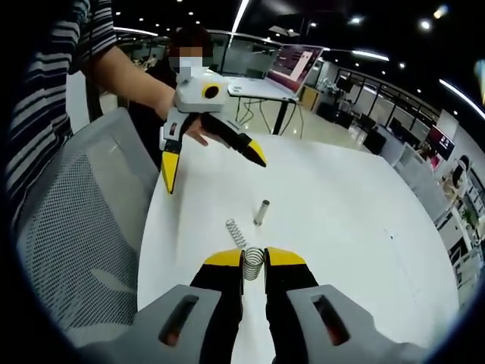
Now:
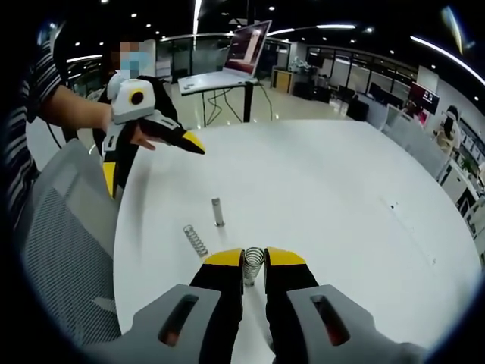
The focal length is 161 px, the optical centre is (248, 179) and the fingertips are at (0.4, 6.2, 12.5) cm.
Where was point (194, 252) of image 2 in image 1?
[233, 243]
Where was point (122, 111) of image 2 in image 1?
[191, 100]
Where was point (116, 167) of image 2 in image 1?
[177, 160]
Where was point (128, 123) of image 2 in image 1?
[192, 114]
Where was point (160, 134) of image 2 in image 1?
[221, 134]
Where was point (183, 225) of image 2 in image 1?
[225, 219]
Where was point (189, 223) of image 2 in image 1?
[232, 217]
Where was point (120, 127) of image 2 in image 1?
[183, 116]
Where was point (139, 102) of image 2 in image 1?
[211, 97]
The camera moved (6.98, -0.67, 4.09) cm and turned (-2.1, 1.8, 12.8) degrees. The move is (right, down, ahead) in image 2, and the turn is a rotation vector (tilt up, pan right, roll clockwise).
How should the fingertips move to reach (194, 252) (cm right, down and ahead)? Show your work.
Same point in image 1: (233, 243)
Lens distortion: too large to triangulate
Depth ≈ 20.6 cm
Right of the camera ≈ -7.8 cm
Down from the camera ≈ 10.6 cm
Offset = (right, down, depth) - fingertips = (-7.8, 10.6, 20.6) - (0.4, 6.2, 12.5) = (-8.2, 4.4, 8.1) cm
Between the fingers? no
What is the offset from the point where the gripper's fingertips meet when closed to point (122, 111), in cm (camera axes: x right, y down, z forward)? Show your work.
Same point in image 1: (191, 100)
Lens distortion: too large to triangulate
Depth ≈ 16.9 cm
Right of the camera ≈ -19.0 cm
Down from the camera ≈ -10.2 cm
Offset = (right, down, depth) - fingertips = (-19.0, -10.2, 16.9) - (0.4, 6.2, 12.5) = (-19.4, -16.4, 4.4) cm
Between the fingers? no
